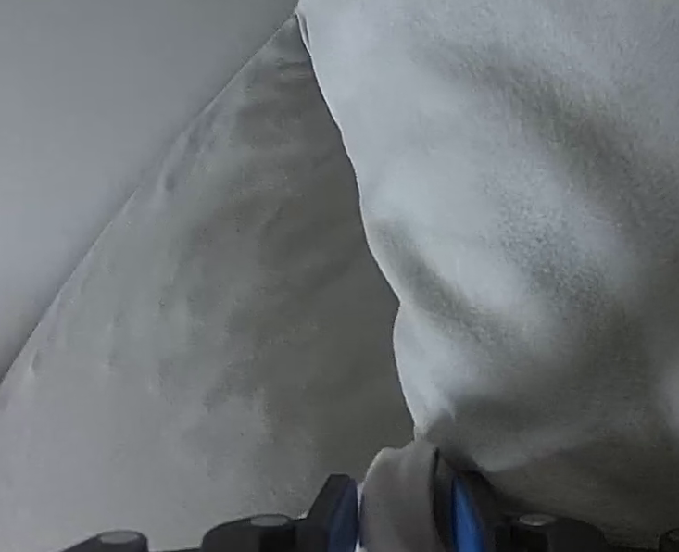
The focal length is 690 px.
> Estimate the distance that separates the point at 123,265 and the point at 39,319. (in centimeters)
Going straight from the point at 123,265 to the point at 39,319 covers 18.6 cm.
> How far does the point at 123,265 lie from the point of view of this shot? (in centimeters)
In this image, the depth of the point at 123,265 is roughly 37.8 cm.
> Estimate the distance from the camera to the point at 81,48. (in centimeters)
The point at 81,48 sits 38.8 cm from the camera.
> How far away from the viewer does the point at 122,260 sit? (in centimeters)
From the lens, the point at 122,260 is about 38.4 cm away.
